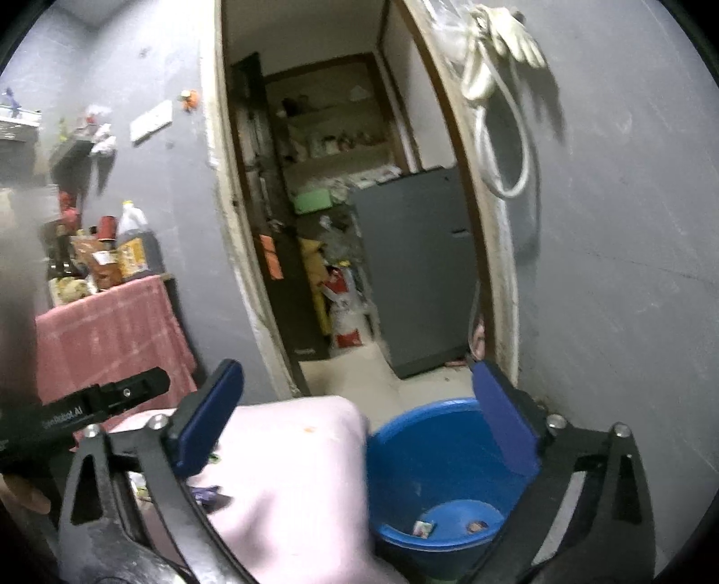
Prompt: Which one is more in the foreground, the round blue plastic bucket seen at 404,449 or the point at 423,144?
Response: The round blue plastic bucket seen at 404,449

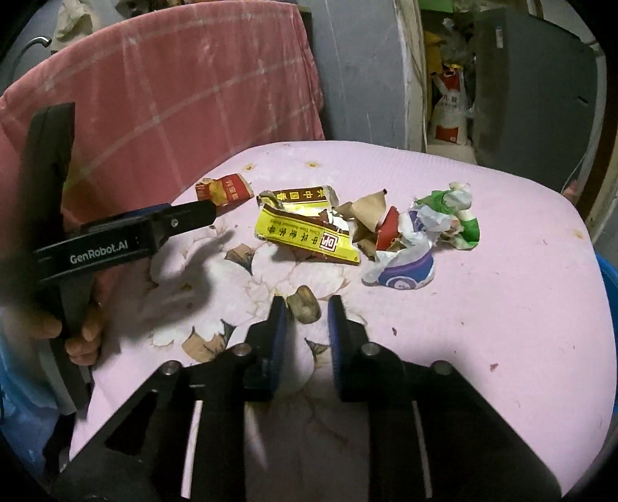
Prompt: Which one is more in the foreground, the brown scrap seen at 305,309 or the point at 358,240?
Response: The brown scrap seen at 305,309

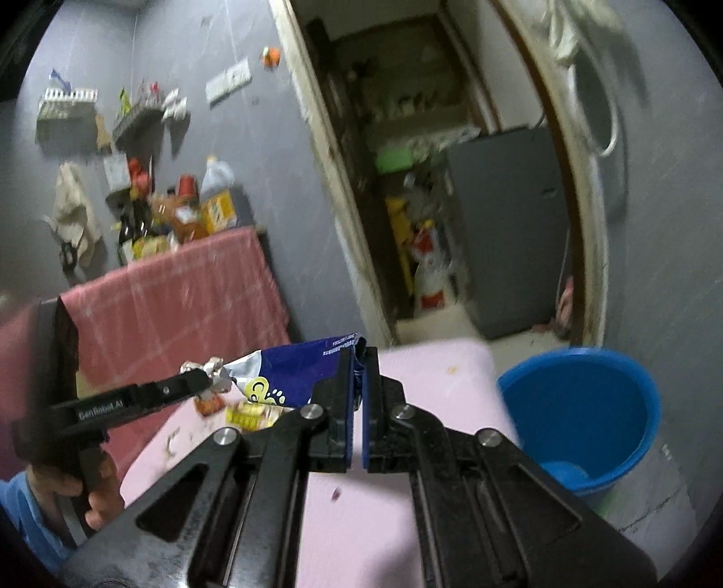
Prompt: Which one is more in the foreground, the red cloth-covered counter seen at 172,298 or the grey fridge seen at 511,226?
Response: The red cloth-covered counter

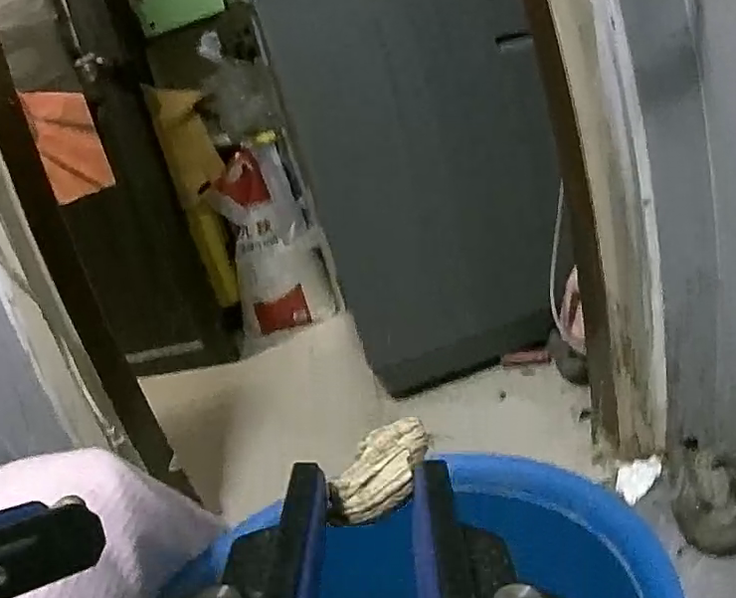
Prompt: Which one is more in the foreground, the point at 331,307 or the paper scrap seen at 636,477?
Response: The paper scrap seen at 636,477

